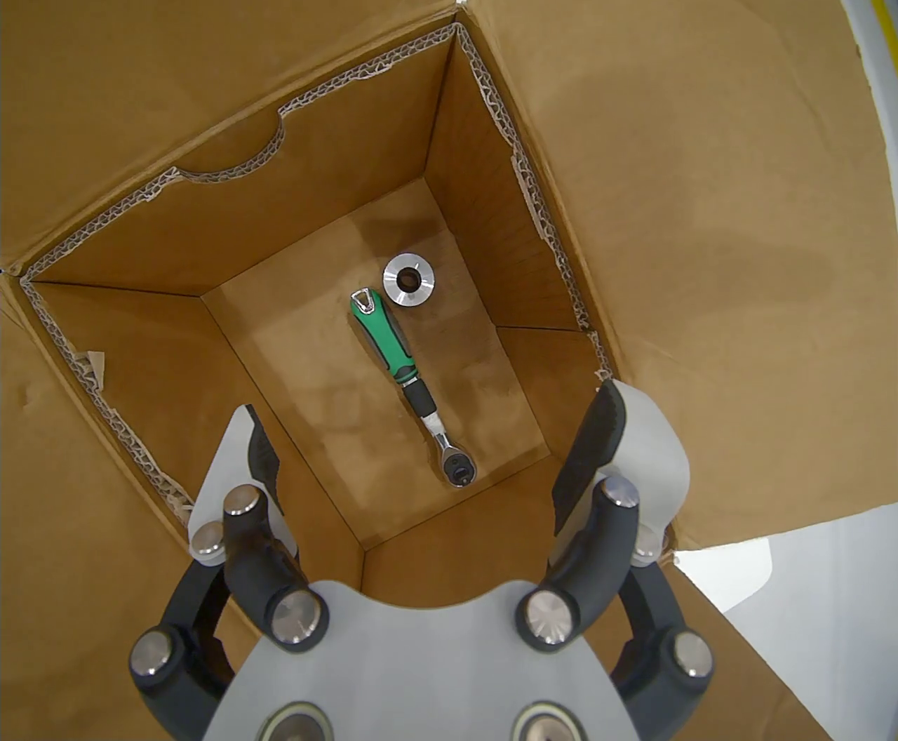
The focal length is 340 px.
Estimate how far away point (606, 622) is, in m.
0.179
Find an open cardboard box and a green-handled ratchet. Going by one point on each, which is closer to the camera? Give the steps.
Open cardboard box: at (315, 189), depth: about 22.0 cm
Green-handled ratchet: at (387, 339), depth: about 29.0 cm
Compare the depths: 22.0 < 29.0
Closer to the camera: open cardboard box
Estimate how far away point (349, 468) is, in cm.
32.8
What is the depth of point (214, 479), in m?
0.095
